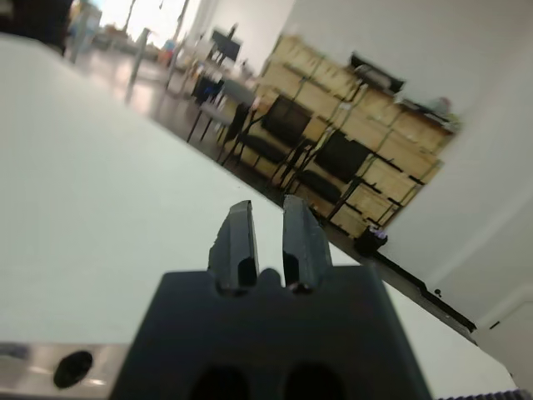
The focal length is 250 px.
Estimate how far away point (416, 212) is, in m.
2.67
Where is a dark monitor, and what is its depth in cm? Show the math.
Pixel: (228, 47)
Edges: (211, 37), (238, 53)
Apparent span = √((238 − 211)² + (53 − 37)²) = 31 px
Real span ≈ 50.1 cm
Distance = focal length × real span ÷ apparent span = 250 × 50.1 ÷ 31 = 404.0 cm
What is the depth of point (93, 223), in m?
0.28
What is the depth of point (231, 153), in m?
2.83
